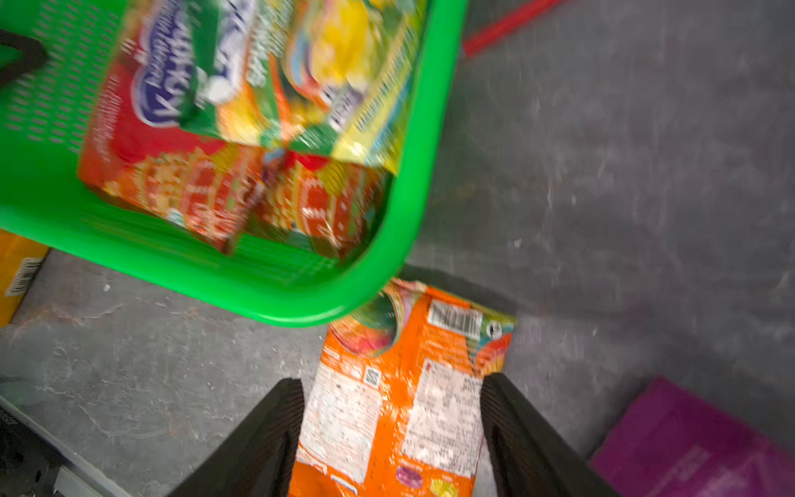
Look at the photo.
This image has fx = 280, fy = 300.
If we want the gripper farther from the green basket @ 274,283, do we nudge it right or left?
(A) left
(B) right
B

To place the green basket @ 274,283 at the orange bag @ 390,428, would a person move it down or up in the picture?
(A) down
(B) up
A

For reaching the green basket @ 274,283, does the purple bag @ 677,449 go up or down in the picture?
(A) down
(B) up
B

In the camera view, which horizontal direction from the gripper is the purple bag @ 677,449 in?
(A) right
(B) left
A

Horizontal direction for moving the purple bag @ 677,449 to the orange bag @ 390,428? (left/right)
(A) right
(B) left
B

